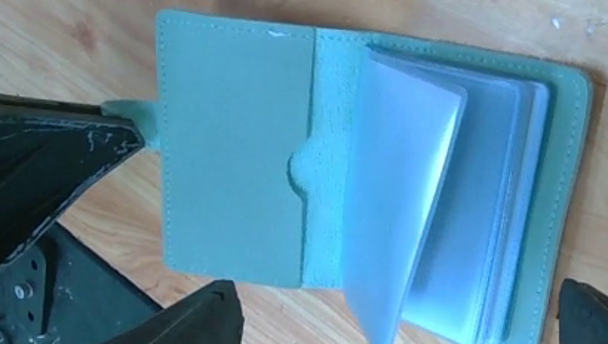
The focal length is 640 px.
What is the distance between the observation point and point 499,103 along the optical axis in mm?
188

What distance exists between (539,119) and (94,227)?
0.858 ft

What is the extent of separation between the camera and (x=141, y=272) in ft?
1.15

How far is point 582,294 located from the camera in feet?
0.40

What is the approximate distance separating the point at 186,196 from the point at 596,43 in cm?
15.8

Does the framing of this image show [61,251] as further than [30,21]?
Yes

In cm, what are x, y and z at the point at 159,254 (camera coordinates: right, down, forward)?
(-7.2, 4.2, 33.6)

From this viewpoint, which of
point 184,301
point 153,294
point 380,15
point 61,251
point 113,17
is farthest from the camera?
point 61,251

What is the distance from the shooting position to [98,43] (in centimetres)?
32.6

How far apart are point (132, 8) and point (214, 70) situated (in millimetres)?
90

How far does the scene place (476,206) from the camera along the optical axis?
0.20 m

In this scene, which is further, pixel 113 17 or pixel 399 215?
pixel 113 17

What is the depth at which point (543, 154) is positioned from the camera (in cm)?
19.3

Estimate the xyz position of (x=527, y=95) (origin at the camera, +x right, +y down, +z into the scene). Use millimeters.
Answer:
(66, -23, 183)

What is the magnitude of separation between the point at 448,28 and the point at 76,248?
260 mm

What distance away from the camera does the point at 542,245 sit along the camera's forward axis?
0.20m

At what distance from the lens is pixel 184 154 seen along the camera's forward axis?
24.9 centimetres

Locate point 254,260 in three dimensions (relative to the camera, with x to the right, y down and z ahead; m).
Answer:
(-0.019, 0.035, 0.254)

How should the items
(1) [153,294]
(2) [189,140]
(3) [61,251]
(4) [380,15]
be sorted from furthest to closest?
(3) [61,251] > (1) [153,294] > (2) [189,140] > (4) [380,15]

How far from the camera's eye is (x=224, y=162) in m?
0.25

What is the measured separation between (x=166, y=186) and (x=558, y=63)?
15.0cm

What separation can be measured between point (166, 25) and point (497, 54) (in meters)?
0.12

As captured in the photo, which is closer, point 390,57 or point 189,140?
point 390,57
